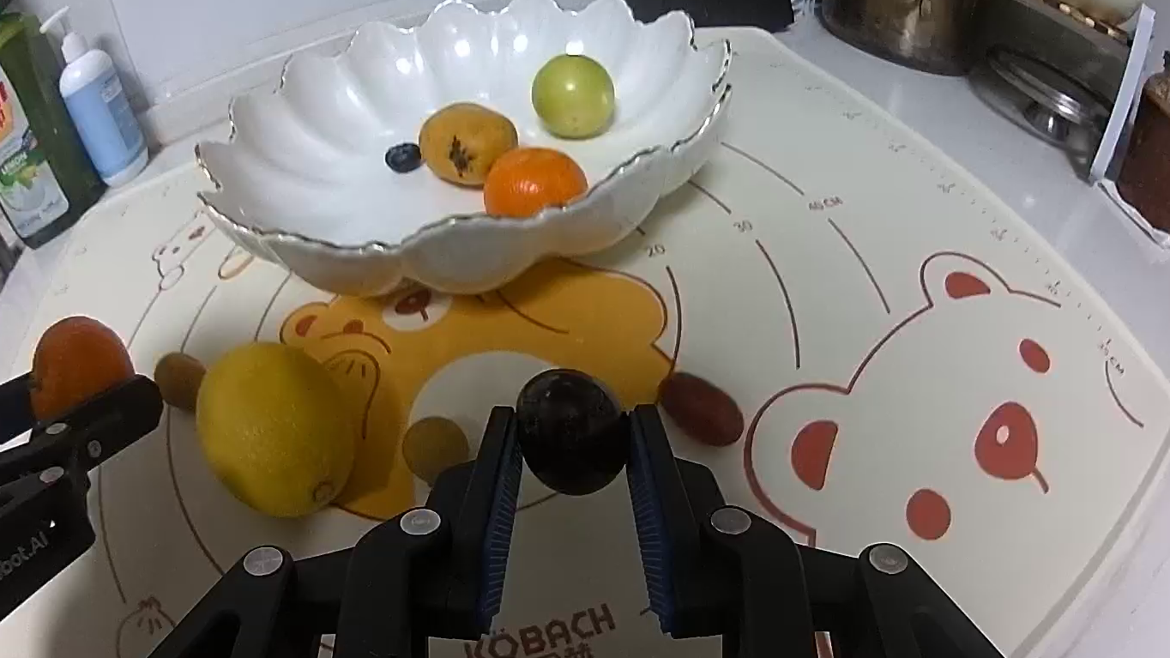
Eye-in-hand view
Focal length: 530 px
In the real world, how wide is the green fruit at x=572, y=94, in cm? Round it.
Approximately 5cm.
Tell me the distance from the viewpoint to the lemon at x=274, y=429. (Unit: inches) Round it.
Approximately 5in.
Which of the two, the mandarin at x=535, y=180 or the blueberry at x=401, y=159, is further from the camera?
The blueberry.
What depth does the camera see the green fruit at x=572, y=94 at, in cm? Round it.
Approximately 28cm.
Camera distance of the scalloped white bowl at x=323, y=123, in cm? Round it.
Approximately 32cm.
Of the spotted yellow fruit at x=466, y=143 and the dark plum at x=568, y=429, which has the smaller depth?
The dark plum.
